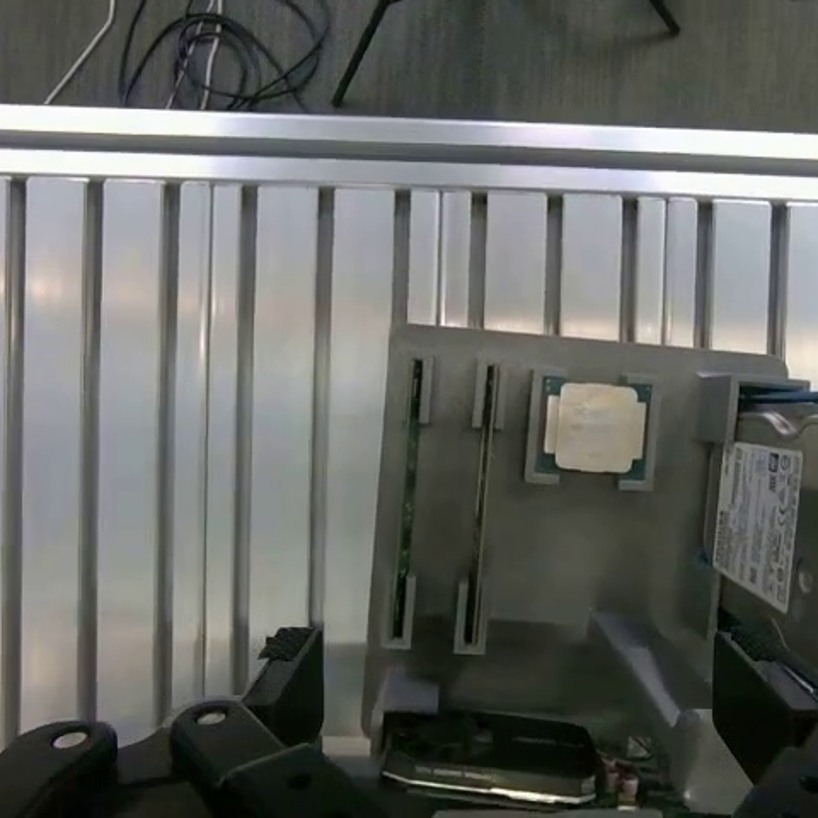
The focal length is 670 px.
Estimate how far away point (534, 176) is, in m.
0.350
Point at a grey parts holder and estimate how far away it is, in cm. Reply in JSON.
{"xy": [593, 561], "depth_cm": 34.7}
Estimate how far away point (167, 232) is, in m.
0.349
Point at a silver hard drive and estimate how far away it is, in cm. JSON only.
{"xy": [805, 529], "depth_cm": 24.5}
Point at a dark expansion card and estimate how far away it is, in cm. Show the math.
Pixel: (488, 757)
Endpoints: (380, 747), (601, 766)
Span in pixels = sqrt((601 - 380)^2 + (766 - 747)^2) = 222 px
Actual span ≈ 9.5 cm
Distance from the camera = focal length * actual span / span in pixels = 670 * 9.5 / 222 = 28.7 cm
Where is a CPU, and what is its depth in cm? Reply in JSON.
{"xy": [593, 426], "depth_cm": 33.1}
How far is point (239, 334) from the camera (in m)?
0.348
